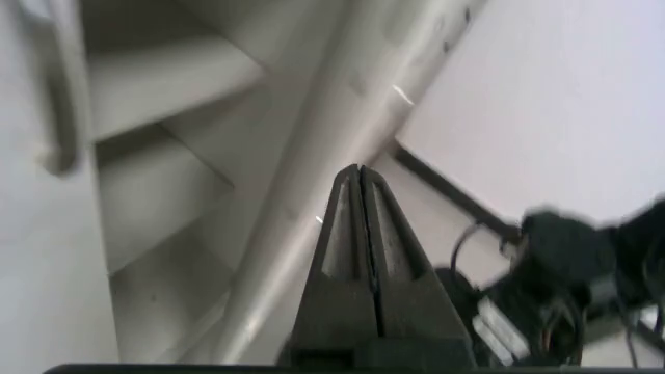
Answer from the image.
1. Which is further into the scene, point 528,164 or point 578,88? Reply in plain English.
It's point 528,164.
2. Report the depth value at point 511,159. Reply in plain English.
1.038 m from the camera.
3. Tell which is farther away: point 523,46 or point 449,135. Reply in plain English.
Point 449,135.
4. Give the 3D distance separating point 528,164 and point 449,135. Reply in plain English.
Just about 0.252 m.
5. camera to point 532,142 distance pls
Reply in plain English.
Roughly 0.986 m.
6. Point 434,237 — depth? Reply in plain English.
Somewhere near 1.068 m.
